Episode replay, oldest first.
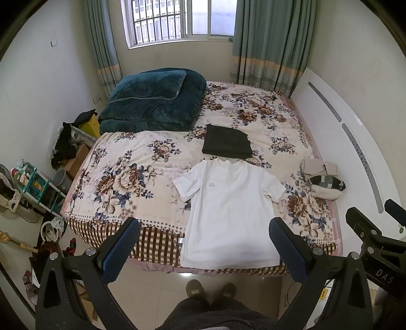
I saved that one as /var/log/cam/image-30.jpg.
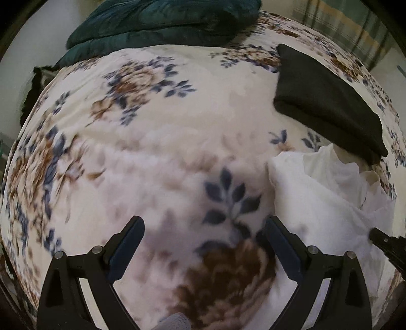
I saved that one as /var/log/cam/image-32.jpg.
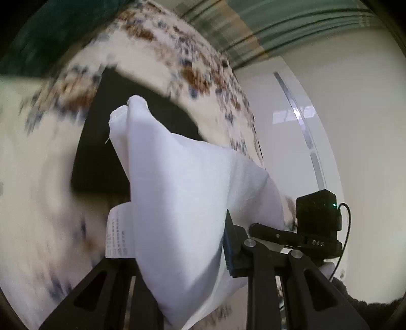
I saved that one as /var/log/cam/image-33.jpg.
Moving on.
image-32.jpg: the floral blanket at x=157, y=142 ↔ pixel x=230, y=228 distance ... 13 cm
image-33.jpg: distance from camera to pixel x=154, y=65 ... 36 cm
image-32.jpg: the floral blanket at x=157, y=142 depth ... 19 cm
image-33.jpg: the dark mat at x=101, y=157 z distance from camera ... 19 cm
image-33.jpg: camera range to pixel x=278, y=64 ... 116 cm
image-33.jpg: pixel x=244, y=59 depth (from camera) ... 125 cm
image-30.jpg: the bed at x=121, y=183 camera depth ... 82 cm
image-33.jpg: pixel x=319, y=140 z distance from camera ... 98 cm
